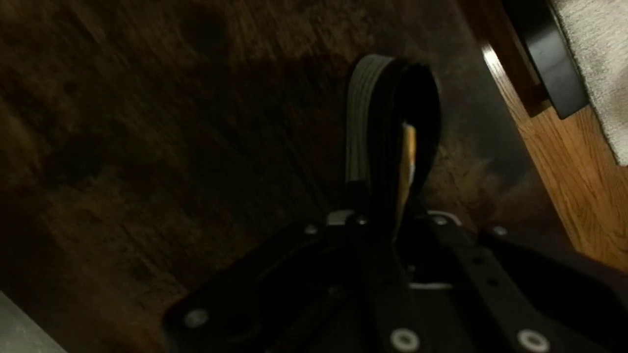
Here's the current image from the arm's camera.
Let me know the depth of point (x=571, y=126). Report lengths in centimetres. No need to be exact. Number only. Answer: 113
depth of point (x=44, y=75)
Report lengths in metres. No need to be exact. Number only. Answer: 0.21
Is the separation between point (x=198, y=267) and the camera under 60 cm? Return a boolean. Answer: true
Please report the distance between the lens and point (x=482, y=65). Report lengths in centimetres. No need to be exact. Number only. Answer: 23
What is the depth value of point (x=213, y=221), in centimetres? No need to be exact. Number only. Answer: 24
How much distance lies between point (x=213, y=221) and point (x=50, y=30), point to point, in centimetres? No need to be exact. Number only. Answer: 15
